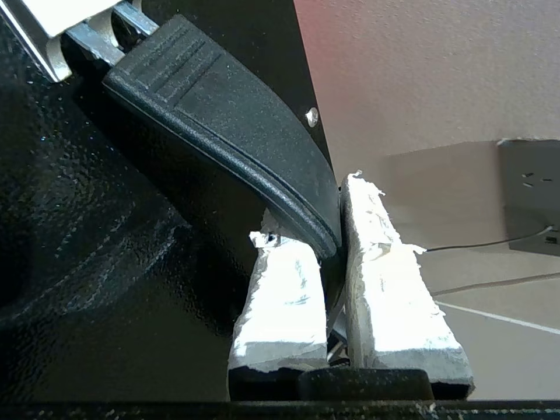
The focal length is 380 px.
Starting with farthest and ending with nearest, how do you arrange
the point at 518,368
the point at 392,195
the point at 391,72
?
the point at 518,368 > the point at 392,195 > the point at 391,72

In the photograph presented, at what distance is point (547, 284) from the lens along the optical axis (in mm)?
475

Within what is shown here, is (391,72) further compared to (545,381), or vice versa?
(545,381)

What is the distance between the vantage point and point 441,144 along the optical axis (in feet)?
1.20

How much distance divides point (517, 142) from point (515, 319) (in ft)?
1.24

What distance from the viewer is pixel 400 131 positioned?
375 mm

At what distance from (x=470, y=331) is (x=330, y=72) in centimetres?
53.0

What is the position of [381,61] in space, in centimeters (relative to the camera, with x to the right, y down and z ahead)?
(8.8, -12.9, 32.3)

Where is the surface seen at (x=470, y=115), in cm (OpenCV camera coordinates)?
(17.0, -8.4, 32.7)

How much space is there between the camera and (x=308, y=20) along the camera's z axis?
321 millimetres

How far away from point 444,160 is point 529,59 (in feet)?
0.41

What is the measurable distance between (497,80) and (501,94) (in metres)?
0.01

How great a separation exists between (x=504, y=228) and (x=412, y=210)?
105 mm

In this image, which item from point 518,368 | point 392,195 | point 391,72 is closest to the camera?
point 391,72

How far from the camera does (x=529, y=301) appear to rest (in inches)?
20.46

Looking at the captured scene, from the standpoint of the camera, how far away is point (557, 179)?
337 millimetres

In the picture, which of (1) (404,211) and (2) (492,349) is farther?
(2) (492,349)

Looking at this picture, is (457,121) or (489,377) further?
(489,377)

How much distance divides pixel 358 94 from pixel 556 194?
0.21 metres

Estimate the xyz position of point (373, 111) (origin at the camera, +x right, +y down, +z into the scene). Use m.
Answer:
(0.093, -0.097, 0.369)

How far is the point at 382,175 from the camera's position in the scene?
43.8cm

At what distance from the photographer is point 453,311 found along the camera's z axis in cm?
63.2

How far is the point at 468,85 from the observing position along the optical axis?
306mm
